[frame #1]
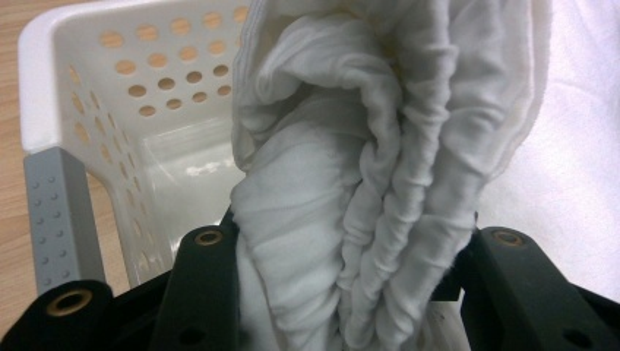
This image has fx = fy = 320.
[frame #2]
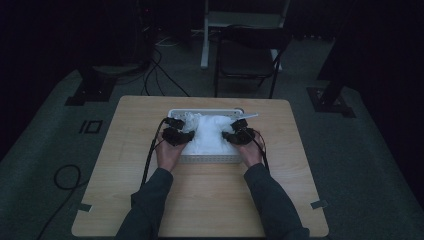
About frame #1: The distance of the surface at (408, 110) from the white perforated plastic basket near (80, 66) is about 146 mm.
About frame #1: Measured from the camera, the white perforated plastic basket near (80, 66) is 137 mm away.
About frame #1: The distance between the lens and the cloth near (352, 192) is 76 mm.
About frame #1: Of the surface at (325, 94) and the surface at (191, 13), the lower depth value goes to the surface at (325, 94).
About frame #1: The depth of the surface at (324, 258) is 76 mm.
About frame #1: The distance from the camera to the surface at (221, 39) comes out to 164 mm.
